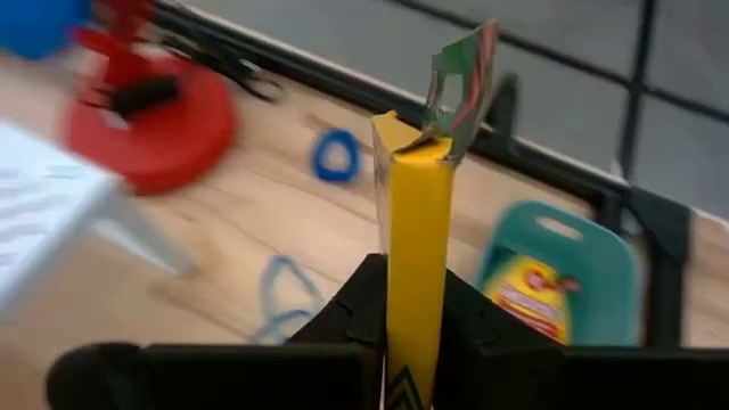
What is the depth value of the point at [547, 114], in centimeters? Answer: 143 centimeters
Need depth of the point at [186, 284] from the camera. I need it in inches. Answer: 12 inches
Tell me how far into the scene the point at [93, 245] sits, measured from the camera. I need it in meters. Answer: 0.30 meters
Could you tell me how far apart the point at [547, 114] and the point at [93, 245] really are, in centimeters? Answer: 151 centimeters
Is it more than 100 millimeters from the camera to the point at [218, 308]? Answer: yes
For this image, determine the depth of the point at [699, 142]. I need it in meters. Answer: 1.50 meters
